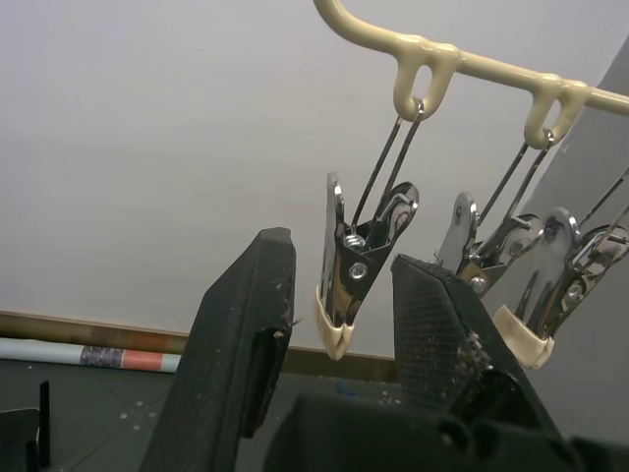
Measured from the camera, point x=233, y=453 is six centimetres away.
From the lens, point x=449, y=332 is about seven centimetres away.
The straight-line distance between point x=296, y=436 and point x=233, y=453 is one centimetre.
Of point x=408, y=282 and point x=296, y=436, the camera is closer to point x=296, y=436.
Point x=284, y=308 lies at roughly seven centimetres from the camera.
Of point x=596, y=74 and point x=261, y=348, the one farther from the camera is point x=596, y=74.
